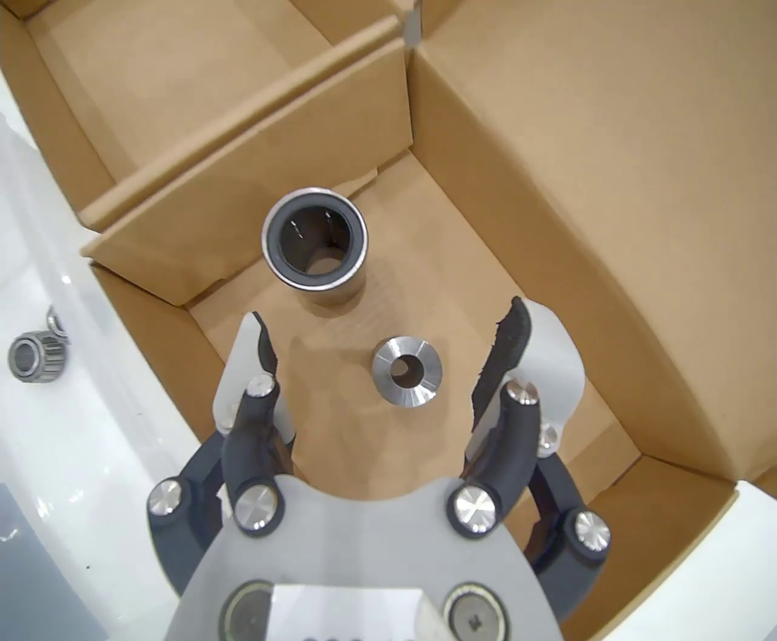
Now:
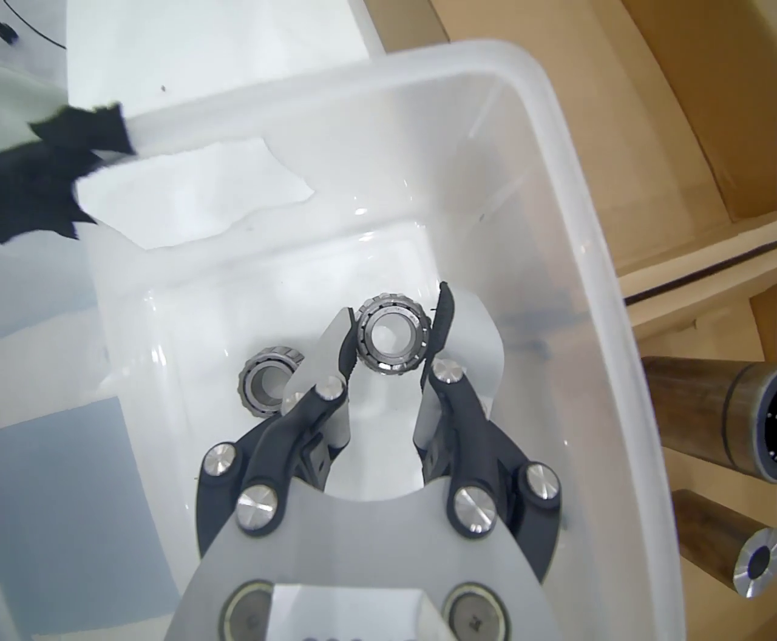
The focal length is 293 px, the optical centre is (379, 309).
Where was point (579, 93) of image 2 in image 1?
[211, 57]
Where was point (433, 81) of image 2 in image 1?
out of view
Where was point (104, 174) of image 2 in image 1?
out of view
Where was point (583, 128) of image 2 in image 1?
[218, 83]
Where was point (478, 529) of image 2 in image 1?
on the gripper
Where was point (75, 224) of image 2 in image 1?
out of view
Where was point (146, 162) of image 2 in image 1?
out of view
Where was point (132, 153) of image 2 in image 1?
out of view
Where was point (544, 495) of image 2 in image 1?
on the gripper
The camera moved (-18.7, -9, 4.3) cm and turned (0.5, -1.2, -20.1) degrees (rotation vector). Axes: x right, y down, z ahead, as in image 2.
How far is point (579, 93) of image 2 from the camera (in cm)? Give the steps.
Same point in image 1: (211, 57)
Lens distortion: too large to triangulate
Depth by eye ≈ 18.2 cm
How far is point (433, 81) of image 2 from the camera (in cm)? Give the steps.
Same point in image 1: out of view, so can't triangulate
Depth by eye ≈ 8.2 cm
